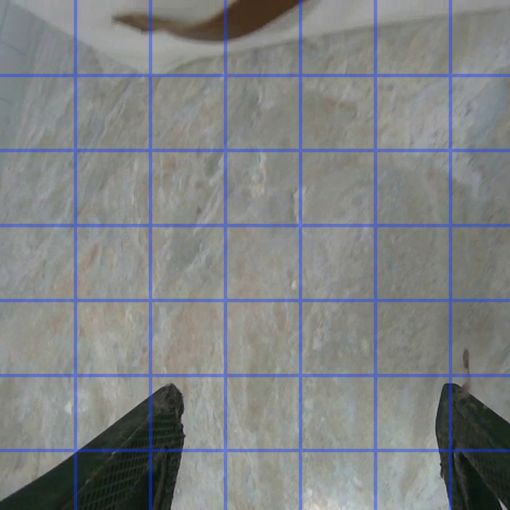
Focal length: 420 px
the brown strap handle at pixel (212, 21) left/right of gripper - Left.
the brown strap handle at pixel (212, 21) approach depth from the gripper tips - 15.1 centimetres.
